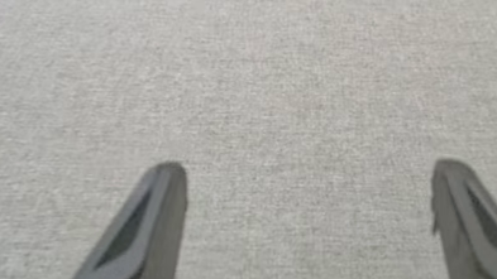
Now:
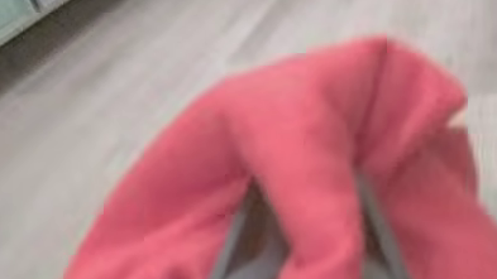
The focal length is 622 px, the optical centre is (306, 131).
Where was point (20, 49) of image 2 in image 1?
out of view
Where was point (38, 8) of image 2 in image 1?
out of view
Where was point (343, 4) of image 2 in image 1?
out of view
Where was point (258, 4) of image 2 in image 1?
out of view
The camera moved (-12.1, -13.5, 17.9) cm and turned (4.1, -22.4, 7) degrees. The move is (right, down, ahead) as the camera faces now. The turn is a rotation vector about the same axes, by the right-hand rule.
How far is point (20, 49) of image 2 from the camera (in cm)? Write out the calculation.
Same point in image 1: out of view, so can't triangulate
Estimated depth ~ 228.8 cm
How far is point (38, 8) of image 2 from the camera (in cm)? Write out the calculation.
Same point in image 1: out of view, so can't triangulate
Estimated depth ~ 199.1 cm
